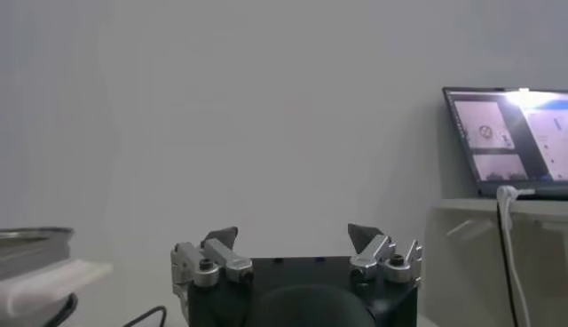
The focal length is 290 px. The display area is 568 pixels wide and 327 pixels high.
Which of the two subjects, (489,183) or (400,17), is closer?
(489,183)

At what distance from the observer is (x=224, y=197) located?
57.5cm

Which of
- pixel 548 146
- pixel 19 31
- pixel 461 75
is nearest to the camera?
pixel 19 31

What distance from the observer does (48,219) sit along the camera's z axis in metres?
0.510

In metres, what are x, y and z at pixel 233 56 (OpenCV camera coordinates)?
(-0.107, -0.229, 0.596)

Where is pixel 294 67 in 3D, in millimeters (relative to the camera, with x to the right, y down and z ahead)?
(17, -211, 615)

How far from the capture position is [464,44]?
68.3 centimetres

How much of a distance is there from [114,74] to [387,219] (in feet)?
2.047

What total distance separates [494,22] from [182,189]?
0.818m

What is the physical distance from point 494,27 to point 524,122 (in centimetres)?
25.2

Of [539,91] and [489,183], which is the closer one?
[489,183]

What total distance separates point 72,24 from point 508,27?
3.161 feet

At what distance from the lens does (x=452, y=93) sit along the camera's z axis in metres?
0.631

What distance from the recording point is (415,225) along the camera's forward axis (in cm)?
63.8

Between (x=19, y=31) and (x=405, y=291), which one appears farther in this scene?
(x=19, y=31)

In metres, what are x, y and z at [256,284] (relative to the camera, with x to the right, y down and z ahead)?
(-0.015, 0.057, 0.143)

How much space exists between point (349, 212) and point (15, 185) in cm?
61.8

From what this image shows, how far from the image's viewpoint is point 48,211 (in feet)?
1.676

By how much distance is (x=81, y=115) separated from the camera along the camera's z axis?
53.4 centimetres

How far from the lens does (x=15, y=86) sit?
0.517 m

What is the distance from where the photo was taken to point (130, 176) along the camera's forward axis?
54.4cm

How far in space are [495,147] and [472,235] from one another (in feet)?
0.613

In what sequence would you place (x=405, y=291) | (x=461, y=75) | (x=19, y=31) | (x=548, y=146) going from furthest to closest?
(x=461, y=75) > (x=548, y=146) > (x=19, y=31) > (x=405, y=291)
